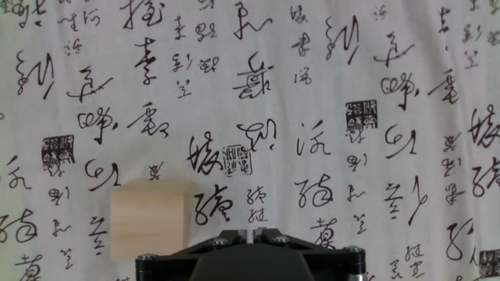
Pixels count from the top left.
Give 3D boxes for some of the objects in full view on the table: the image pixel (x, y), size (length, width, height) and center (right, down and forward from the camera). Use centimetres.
- light wooden block: [155, 217]; [6.4, 6.4, 5.7]; [-8.6, 7.0, 32.5] cm

